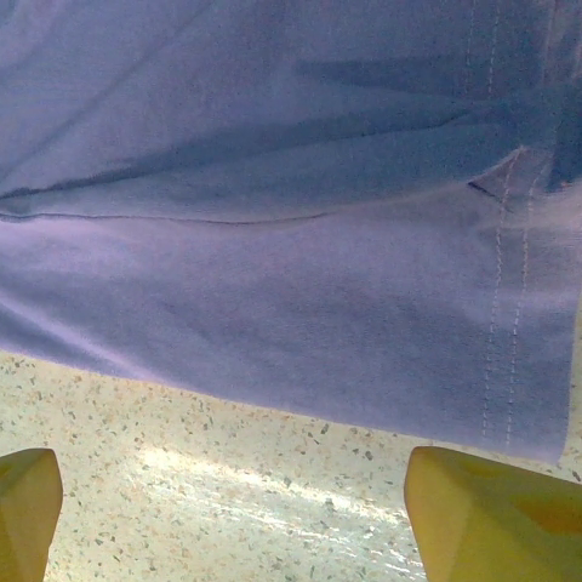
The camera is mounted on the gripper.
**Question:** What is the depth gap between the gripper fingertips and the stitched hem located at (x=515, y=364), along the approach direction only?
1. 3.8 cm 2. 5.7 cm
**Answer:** 2. 5.7 cm

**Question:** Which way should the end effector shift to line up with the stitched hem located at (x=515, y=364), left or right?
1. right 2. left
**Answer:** 1. right

